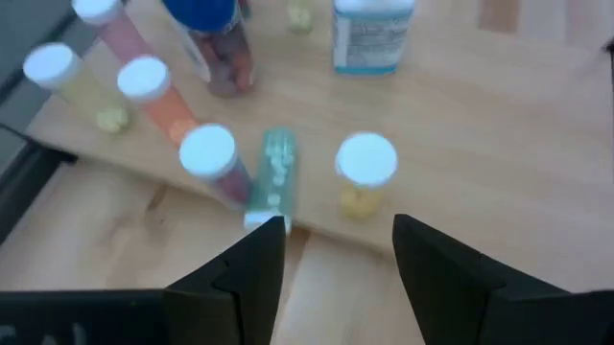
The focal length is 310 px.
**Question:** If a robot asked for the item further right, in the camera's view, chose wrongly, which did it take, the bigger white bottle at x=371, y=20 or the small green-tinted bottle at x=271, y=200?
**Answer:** the small green-tinted bottle

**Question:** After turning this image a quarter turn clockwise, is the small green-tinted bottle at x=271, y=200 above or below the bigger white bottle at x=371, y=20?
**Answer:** above

